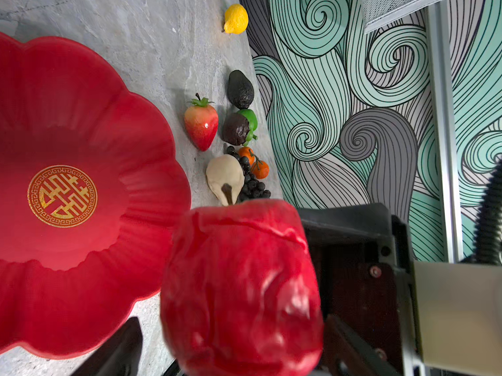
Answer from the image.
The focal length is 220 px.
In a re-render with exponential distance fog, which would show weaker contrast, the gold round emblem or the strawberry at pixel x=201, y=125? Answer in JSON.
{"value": "the strawberry"}
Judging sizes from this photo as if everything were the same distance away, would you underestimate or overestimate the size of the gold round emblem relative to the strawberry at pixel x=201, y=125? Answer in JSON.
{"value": "overestimate"}
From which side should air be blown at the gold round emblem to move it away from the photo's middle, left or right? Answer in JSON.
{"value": "right"}
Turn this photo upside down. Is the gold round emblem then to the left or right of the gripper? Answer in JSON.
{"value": "right"}
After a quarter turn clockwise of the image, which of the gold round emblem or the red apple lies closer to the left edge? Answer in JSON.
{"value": "the red apple"}
